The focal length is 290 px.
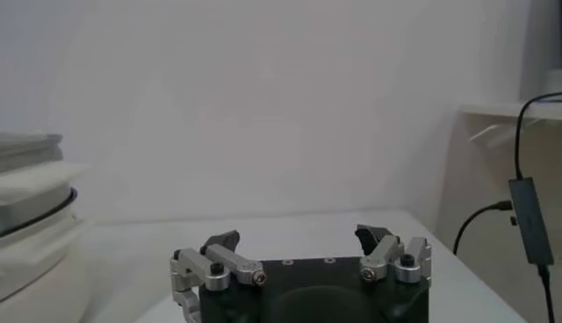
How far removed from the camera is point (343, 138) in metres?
0.595

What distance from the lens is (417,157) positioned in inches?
23.68

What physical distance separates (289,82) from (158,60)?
0.259 meters

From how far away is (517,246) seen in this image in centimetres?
55.1

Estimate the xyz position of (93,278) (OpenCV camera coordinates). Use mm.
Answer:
(-293, 172, 442)

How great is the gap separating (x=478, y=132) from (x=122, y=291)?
2.188 ft

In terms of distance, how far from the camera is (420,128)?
0.586 metres

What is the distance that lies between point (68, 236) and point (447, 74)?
25.45 inches

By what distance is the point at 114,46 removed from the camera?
1.821 feet

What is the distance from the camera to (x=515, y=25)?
1.755ft

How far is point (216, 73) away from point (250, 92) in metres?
0.076

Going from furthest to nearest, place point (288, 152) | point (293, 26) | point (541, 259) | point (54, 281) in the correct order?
point (288, 152) → point (293, 26) → point (541, 259) → point (54, 281)

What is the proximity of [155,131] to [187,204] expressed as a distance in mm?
171

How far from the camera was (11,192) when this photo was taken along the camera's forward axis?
23.2 centimetres

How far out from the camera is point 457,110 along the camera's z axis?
0.574 meters

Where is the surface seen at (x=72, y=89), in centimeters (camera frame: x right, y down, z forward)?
(-42.5, -15.5, 57.7)

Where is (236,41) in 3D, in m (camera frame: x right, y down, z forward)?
(-0.089, -0.238, 0.548)

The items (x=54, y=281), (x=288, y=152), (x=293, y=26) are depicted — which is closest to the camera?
(x=54, y=281)

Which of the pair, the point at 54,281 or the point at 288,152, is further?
the point at 288,152

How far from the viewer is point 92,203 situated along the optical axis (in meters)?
0.642

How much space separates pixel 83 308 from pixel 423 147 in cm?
62.2

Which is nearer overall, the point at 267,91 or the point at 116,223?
the point at 267,91

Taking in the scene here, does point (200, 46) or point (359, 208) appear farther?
point (359, 208)
